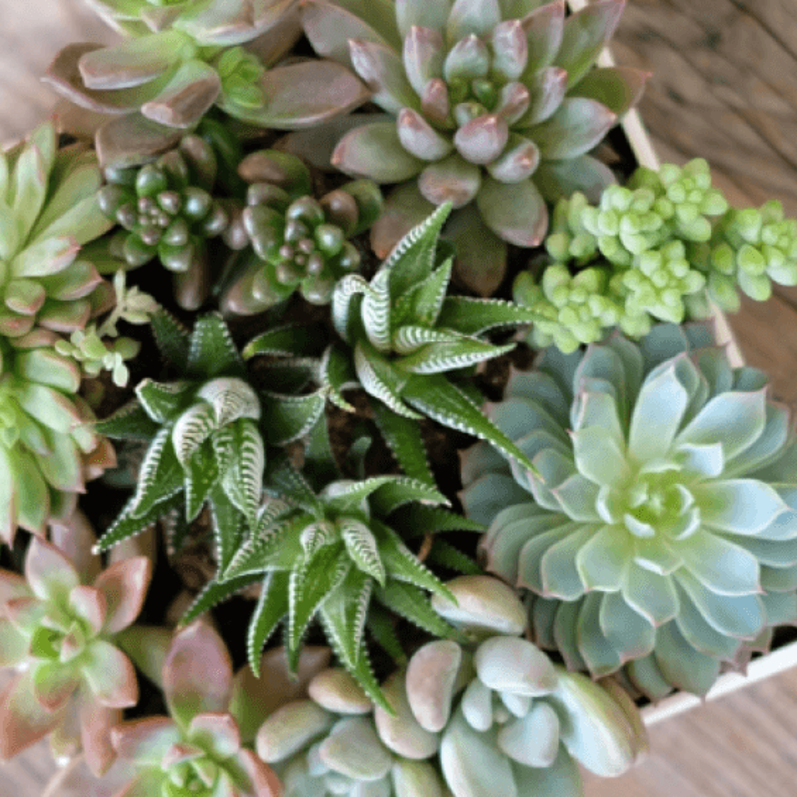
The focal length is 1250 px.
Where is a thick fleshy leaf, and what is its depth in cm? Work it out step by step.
Pixel: (196, 673)
Edges: (188, 721), (201, 621)
Size in pixels = √((201 − 188)² + (721 − 621)²) = 101 px
Real size ≈ 2.6 cm
Distance from the camera = focal length × real size / size in pixels = 1250 × 2.6 / 101 = 32.2 cm
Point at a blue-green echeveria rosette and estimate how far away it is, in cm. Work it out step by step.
Pixel: (648, 508)
Edges: (555, 350), (732, 663)
Size in pixels = √((732 − 555)² + (663 − 350)²) = 360 px
Real size ≈ 9.2 cm
Distance from the camera = focal length × real size / size in pixels = 1250 × 9.2 / 360 = 31.9 cm
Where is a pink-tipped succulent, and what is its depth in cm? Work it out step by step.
Pixel: (57, 648)
Edges: (54, 546), (62, 755)
Size in pixels = √((62 − 54)² + (755 − 546)²) = 209 px
Real size ≈ 5.4 cm
Distance from the camera = focal length × real size / size in pixels = 1250 × 5.4 / 209 = 32.3 cm
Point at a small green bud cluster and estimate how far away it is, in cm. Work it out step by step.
Pixel: (656, 257)
Edges: (515, 291), (794, 223)
Size in pixels = √((794 − 515)² + (291 − 223)²) = 287 px
Real size ≈ 7.0 cm
Distance from the camera = focal length × real size / size in pixels = 1250 × 7.0 / 287 = 30.5 cm
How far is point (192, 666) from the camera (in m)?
0.316
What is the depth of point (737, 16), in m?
0.356
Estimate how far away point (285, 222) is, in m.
0.302
